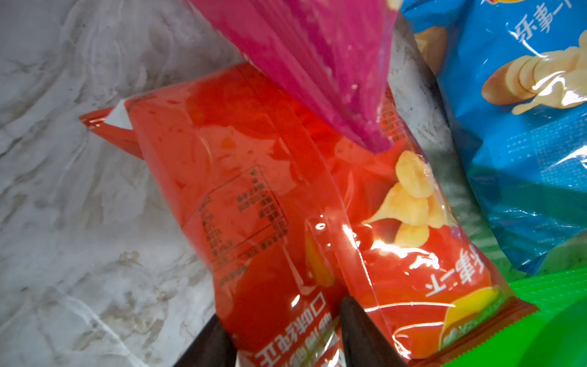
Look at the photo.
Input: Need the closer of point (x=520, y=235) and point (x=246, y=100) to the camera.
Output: point (x=246, y=100)
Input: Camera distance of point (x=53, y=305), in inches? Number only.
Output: 5
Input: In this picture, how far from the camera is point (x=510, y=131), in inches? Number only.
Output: 6
